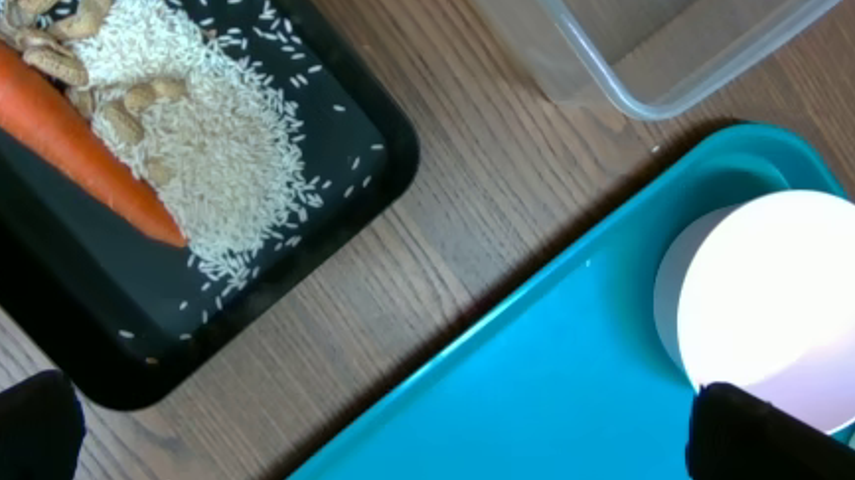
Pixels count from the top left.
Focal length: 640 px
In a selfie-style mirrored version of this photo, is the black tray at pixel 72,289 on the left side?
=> No.
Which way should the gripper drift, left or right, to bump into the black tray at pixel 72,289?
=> Left.
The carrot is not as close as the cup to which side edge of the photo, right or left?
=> Right.
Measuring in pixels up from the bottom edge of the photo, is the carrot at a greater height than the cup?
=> Yes.
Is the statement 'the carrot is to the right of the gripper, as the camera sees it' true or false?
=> False.
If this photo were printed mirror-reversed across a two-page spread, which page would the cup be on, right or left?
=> Left.
